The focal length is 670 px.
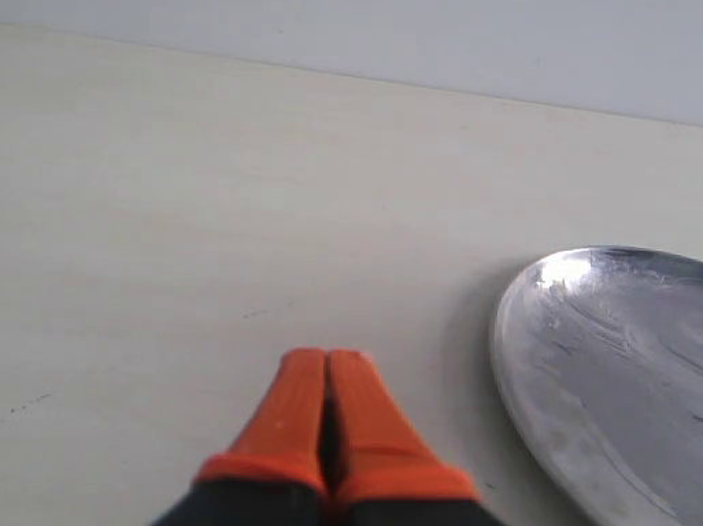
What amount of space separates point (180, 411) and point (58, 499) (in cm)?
6.0

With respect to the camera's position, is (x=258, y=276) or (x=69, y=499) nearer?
(x=69, y=499)

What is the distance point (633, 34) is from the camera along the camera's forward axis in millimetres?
618

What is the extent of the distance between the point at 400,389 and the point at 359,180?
19.7 cm

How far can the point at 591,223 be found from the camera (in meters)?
0.50

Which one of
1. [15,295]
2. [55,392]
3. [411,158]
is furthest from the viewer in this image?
[411,158]

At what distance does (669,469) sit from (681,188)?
0.32m

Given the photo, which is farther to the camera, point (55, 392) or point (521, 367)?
point (521, 367)

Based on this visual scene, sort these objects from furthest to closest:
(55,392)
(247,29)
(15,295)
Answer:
(247,29), (15,295), (55,392)

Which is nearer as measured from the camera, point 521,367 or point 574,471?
point 574,471

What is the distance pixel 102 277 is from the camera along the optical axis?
36.6cm

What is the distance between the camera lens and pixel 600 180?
0.56 meters

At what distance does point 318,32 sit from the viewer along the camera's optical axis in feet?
1.99

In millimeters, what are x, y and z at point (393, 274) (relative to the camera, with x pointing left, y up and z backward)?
(-26, -7, -412)

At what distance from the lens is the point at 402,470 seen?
0.268ft

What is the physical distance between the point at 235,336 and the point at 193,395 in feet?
0.14

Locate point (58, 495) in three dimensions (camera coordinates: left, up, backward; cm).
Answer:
(11.4, -9.0, -26.6)

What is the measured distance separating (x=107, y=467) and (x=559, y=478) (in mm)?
191

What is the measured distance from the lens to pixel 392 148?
1.772 ft

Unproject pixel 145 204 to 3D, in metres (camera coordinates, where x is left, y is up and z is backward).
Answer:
(0.131, 0.037, -0.424)

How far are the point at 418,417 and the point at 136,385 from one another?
0.13m

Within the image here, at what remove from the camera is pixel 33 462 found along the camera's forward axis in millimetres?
275

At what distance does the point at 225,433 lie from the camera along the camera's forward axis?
0.991 feet
